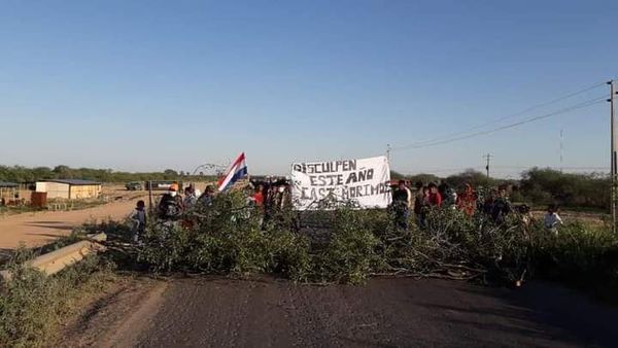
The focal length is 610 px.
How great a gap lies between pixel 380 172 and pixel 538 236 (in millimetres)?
4485

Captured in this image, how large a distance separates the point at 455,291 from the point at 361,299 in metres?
1.69

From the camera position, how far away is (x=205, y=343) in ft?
23.0

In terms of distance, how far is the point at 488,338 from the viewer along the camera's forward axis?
726 centimetres

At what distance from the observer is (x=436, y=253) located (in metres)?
11.3

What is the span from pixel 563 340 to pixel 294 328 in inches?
127

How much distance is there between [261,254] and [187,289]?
139 cm

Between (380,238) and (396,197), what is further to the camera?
(396,197)

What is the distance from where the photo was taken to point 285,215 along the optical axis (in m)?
12.0

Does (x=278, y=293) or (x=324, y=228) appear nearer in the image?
(x=278, y=293)

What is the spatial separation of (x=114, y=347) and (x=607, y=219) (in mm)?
9814

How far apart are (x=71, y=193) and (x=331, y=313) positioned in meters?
77.5

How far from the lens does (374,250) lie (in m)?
11.1

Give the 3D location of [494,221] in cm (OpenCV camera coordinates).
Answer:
(358, 92, 1184)

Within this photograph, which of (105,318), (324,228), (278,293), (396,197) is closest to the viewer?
(105,318)

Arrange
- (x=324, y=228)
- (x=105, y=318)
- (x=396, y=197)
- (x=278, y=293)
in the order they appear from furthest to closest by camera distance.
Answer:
(x=396, y=197)
(x=324, y=228)
(x=278, y=293)
(x=105, y=318)

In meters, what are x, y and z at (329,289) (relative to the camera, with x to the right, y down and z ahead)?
(0.33, 1.91, 10.14)

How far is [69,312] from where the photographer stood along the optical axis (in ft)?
27.1

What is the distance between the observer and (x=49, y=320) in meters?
7.28

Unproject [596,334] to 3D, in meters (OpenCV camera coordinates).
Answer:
(3.55, 1.98, 7.58)

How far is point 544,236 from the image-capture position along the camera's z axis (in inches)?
464

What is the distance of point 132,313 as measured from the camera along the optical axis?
843cm

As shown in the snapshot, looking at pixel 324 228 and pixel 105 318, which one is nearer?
pixel 105 318
